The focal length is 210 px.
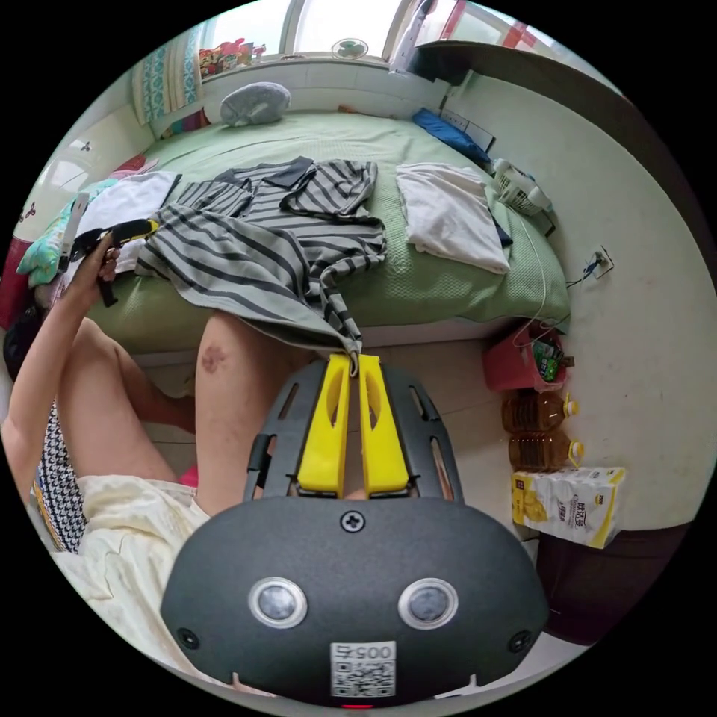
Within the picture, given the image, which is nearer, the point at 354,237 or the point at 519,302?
the point at 354,237

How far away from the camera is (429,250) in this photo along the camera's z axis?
15.64 inches

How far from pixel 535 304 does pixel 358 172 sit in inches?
24.44

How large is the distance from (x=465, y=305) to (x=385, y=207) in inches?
12.14

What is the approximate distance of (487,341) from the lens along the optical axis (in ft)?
3.317

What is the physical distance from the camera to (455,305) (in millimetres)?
450

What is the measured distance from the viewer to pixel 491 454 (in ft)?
2.831

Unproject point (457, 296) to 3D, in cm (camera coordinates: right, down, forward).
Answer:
(22.2, -15.1, 43.6)

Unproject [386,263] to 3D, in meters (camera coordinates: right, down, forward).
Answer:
(0.052, -0.197, 0.389)

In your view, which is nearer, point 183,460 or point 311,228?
point 311,228

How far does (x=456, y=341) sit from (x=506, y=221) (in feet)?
1.971

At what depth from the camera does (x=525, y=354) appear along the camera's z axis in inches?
27.03

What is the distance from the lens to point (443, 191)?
41.5 centimetres

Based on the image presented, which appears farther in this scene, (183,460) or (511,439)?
(511,439)

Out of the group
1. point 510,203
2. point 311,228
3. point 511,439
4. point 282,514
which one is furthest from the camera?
point 511,439

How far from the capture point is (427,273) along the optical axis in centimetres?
41.5

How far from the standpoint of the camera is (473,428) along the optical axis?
87.8 centimetres

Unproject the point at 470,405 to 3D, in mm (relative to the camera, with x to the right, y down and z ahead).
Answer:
(526, 205, 904)

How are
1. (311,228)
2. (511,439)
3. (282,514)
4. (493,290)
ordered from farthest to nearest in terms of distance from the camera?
(511,439), (493,290), (311,228), (282,514)

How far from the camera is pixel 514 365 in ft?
2.470

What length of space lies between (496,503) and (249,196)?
5.145ft

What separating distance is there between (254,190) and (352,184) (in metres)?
0.258

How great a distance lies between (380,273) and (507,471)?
45.48 inches
